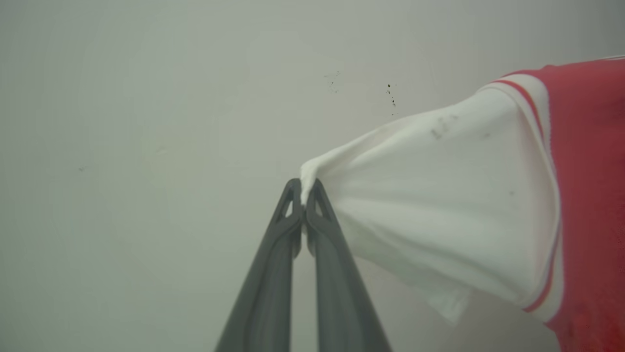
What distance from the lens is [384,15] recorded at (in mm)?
452

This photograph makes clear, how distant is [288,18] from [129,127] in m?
0.337

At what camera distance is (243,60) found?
0.427 meters

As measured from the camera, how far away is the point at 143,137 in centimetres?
40.3

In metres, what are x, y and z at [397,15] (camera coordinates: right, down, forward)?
(0.167, -0.297, 0.455)

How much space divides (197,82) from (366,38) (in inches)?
12.67

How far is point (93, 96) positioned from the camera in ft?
1.248

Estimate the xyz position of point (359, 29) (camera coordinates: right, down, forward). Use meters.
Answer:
(0.092, -0.264, 0.449)

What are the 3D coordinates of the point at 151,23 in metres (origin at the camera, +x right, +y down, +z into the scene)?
(-0.270, -0.246, 0.392)

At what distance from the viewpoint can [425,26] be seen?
1.506ft

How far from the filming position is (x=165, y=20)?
0.394 meters

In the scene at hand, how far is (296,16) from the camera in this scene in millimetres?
431

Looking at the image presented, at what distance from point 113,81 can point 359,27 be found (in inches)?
17.49

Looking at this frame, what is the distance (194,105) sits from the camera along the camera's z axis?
418 millimetres

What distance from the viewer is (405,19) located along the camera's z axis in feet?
1.495
